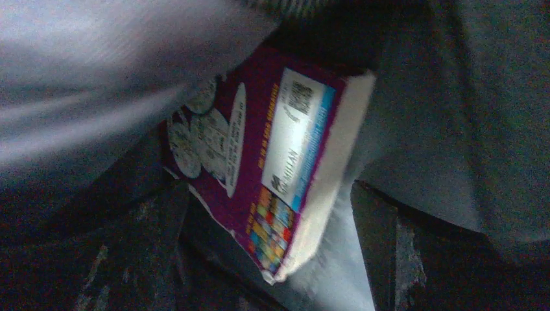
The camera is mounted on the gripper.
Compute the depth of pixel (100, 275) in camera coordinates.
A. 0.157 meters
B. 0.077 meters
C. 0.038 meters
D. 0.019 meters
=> B.
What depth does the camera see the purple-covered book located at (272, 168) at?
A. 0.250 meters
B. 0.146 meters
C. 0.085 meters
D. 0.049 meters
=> B.
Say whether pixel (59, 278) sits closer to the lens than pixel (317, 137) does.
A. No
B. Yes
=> B.
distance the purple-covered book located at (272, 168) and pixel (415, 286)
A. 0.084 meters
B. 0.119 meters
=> A.
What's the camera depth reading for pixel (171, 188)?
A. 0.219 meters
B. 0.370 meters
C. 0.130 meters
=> C.
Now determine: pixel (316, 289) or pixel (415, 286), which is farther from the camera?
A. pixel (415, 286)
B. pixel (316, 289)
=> B.
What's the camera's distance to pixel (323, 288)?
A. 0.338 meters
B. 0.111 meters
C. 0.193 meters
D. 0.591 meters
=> C.
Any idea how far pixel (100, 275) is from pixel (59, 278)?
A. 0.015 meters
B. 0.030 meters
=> A.
